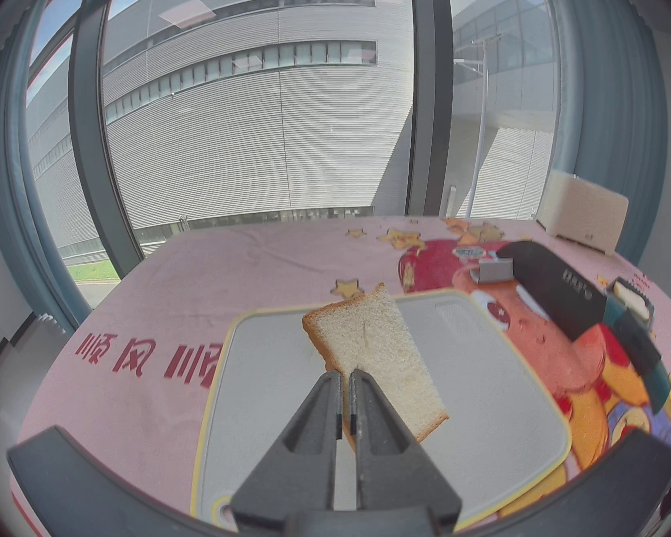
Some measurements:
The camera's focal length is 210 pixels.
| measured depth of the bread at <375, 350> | 9.4 cm |
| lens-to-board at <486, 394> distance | 12.0 cm |
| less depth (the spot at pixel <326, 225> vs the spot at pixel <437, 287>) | The spot at pixel <437, 287> |
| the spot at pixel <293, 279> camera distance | 26.1 cm |
